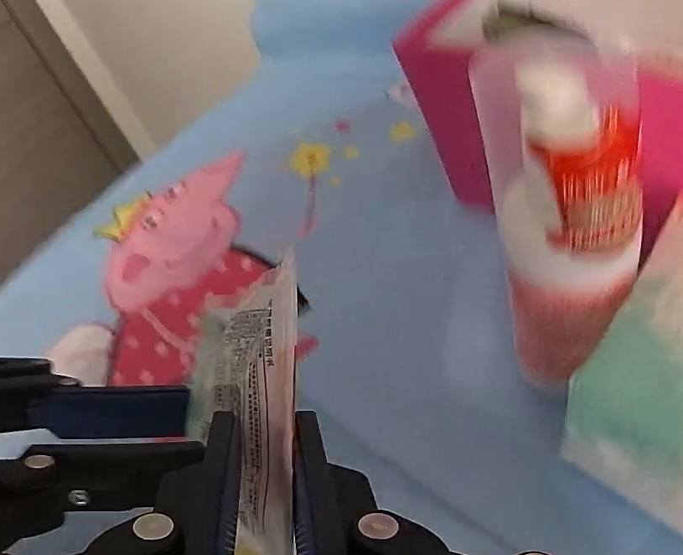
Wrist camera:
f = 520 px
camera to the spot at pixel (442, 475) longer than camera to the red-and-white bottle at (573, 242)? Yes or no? yes
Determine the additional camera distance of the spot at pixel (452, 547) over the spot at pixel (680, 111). approximately 2.1cm
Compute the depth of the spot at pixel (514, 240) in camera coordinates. approximately 13.5cm
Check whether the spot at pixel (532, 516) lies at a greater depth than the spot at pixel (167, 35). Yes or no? no
